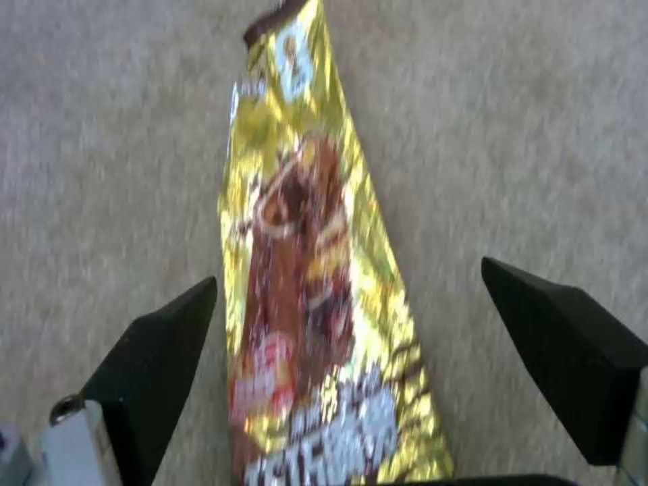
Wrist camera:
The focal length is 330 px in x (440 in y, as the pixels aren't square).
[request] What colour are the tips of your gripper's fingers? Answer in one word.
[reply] Black
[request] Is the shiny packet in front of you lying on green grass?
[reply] No, the packet is lying on a plain greyish surface, not green grass.
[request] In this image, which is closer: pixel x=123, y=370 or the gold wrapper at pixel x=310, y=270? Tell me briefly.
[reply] Pixel x=123, y=370 is nearer the lens.
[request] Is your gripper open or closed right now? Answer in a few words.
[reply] It is open.
